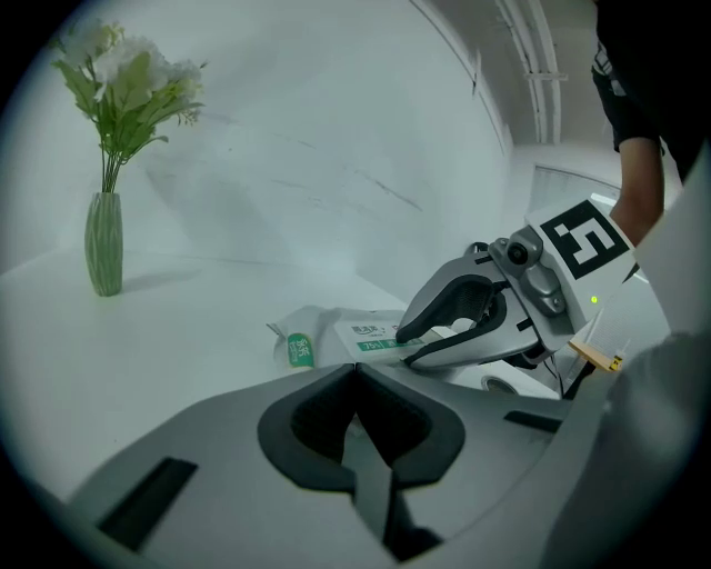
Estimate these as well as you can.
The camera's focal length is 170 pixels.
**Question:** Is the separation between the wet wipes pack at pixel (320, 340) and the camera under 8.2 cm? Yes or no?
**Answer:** No

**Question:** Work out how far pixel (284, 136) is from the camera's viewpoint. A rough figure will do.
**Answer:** 32 cm

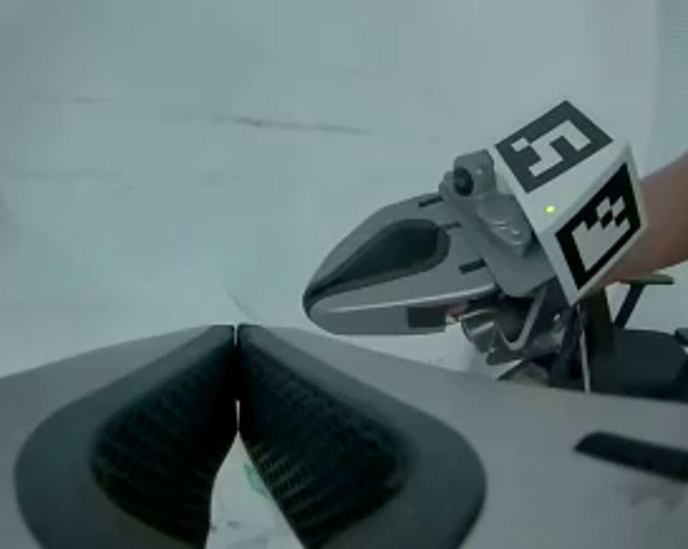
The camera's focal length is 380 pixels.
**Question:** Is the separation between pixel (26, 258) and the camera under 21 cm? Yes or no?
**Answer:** No

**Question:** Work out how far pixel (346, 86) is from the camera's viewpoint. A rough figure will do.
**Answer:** 73 cm

